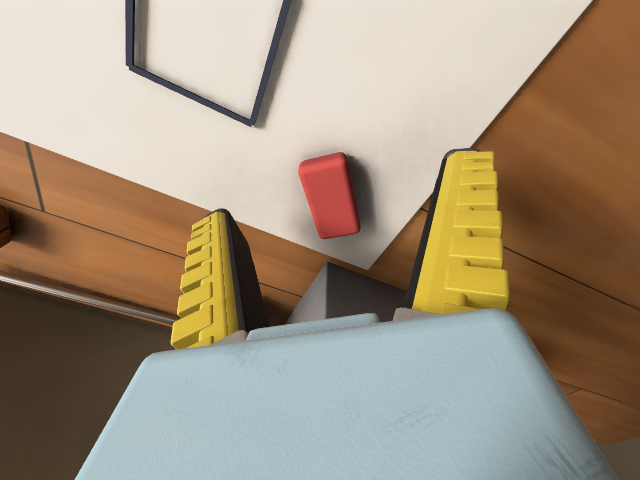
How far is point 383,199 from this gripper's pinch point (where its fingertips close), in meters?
0.045

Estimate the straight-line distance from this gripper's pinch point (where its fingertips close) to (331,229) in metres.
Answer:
0.030

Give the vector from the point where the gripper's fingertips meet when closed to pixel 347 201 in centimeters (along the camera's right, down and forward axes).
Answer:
(0.9, -0.4, 1.5)

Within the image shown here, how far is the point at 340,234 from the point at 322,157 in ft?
0.161

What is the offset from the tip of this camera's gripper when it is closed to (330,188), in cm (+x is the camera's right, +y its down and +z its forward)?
(-0.1, -1.1, 1.0)

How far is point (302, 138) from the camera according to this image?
0.481 feet

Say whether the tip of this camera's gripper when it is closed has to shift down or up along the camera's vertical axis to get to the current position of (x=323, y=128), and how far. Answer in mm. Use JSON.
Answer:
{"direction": "up", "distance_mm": 42}

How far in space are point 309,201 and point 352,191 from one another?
0.084ft

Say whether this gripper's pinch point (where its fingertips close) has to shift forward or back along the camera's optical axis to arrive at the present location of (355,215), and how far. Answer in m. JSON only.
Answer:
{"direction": "forward", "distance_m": 0.022}

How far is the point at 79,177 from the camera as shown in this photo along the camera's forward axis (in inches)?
6.74

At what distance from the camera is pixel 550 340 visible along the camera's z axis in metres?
0.261

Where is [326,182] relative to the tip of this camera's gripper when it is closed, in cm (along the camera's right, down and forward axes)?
(-0.3, -1.4, 0.8)

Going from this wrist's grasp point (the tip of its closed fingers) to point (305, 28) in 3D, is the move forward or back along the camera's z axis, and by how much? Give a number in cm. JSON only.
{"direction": "back", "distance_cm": 2.2}

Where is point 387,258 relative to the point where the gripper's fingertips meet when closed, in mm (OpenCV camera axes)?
(45, 32, 64)

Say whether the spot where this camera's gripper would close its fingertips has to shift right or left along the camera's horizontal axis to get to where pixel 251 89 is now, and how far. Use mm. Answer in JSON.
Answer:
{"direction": "left", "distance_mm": 41}

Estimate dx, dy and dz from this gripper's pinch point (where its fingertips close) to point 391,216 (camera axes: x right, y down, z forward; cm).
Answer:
(4.0, 0.2, 3.7)

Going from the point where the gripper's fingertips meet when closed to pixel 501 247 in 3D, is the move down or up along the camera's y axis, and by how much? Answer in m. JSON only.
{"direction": "down", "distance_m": 0.020}

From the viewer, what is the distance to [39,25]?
120 mm

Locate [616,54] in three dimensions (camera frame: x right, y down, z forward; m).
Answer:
(0.134, -0.084, 0.120)
